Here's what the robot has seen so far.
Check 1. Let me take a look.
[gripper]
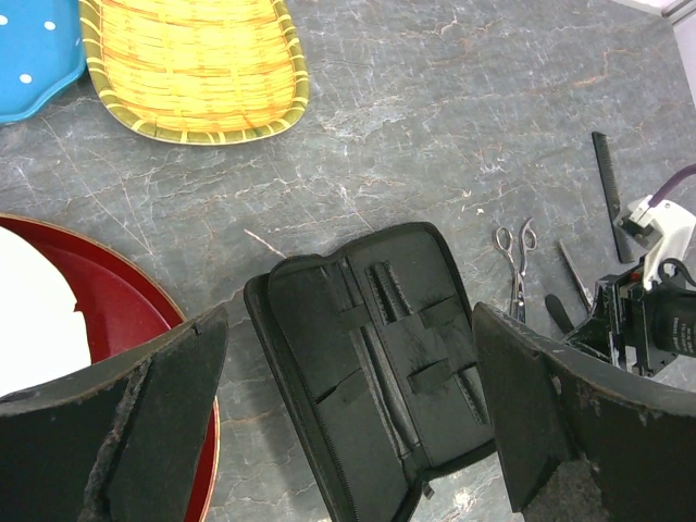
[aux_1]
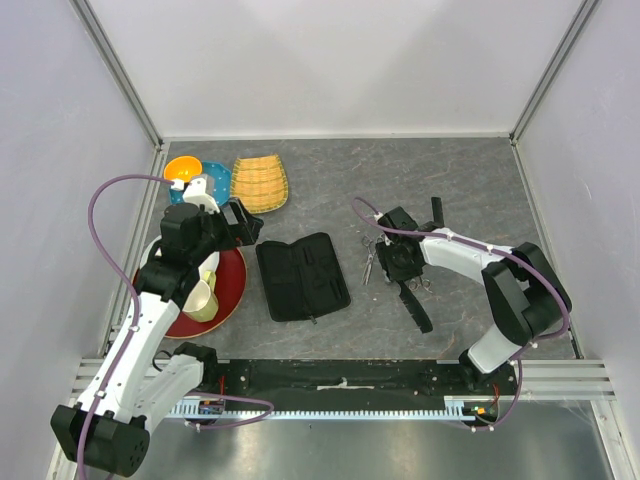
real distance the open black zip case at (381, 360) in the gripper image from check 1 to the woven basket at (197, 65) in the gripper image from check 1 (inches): 11.8
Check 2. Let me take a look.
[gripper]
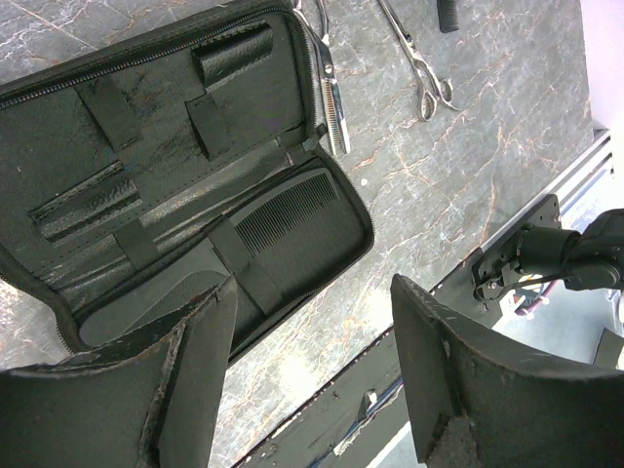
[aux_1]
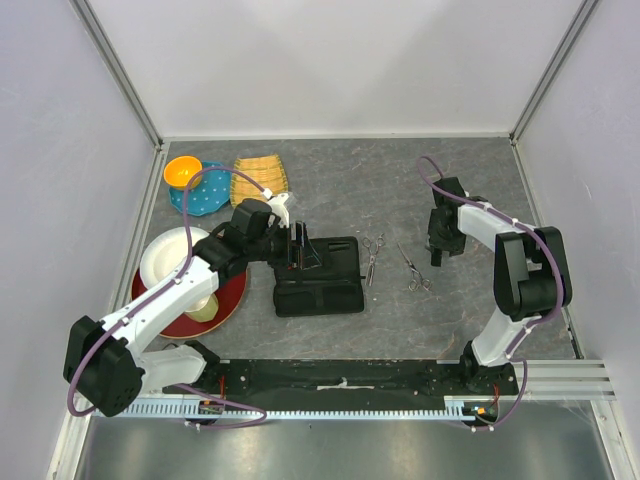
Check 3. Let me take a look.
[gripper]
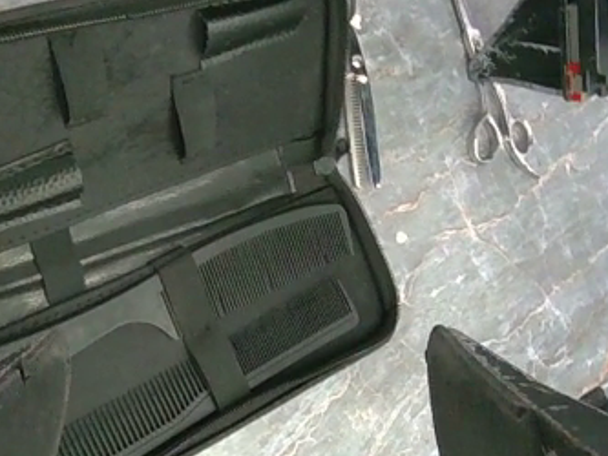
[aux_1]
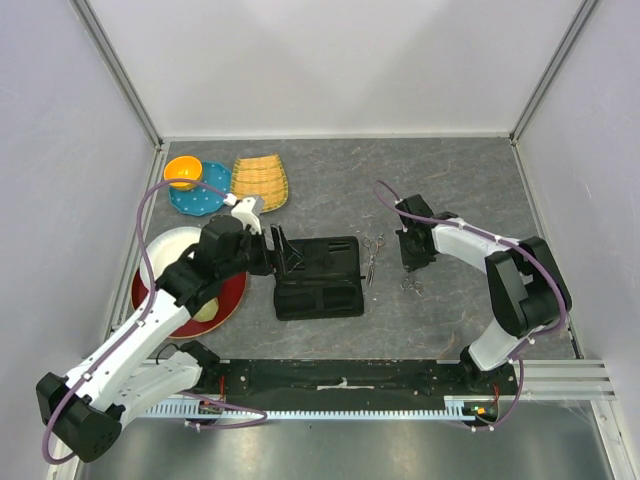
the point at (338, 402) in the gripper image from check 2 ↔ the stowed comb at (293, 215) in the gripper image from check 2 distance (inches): 7.5
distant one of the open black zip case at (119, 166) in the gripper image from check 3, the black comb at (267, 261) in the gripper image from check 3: black comb
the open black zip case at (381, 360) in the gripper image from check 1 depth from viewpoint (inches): 14.7
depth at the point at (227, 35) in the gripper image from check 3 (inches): 12.2
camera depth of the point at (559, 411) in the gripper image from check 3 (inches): 3.9
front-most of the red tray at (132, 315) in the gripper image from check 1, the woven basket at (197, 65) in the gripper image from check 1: red tray
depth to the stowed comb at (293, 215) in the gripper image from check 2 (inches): 11.9
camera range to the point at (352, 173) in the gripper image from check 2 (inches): 13.6
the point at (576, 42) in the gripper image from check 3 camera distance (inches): 14.3
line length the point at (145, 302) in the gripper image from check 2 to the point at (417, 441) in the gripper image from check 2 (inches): 7.7
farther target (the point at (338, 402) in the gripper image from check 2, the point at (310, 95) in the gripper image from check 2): point at (338, 402) in the gripper image from check 2
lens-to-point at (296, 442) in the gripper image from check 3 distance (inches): 14.6
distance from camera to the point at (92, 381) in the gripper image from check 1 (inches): 3.3
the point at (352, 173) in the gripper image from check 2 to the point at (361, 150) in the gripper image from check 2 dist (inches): 0.9
